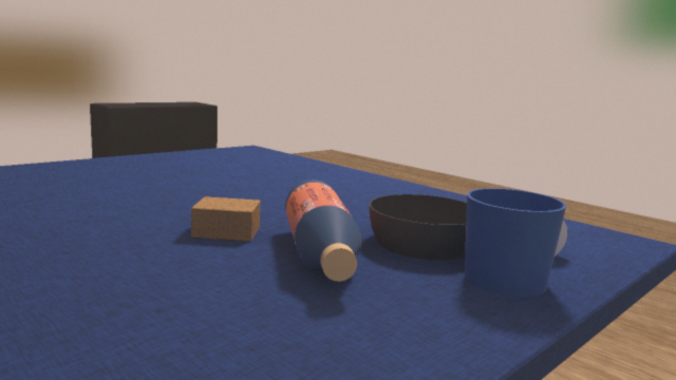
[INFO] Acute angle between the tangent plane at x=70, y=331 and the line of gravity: 90°
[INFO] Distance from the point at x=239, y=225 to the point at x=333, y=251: 179 millimetres
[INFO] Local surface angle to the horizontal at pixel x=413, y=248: 66°
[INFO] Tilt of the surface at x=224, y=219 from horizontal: 90°
